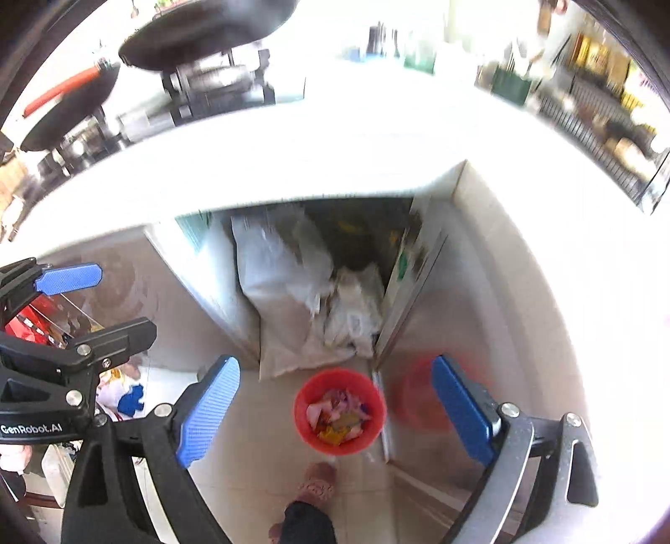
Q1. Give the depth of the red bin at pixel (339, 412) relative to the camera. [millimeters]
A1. It's 661 millimetres away.

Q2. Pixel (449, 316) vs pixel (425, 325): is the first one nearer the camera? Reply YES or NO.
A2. YES

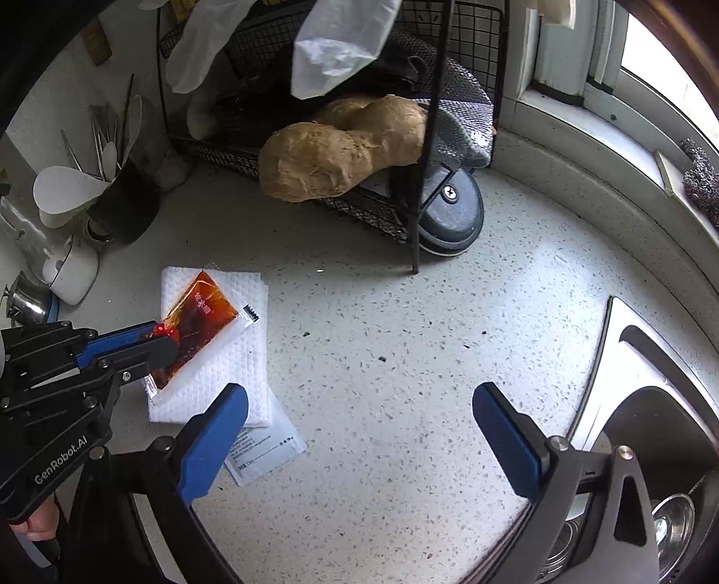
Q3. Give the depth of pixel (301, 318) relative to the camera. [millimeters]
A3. It's 181 millimetres away.

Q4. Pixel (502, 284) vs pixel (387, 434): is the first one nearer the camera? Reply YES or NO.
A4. NO

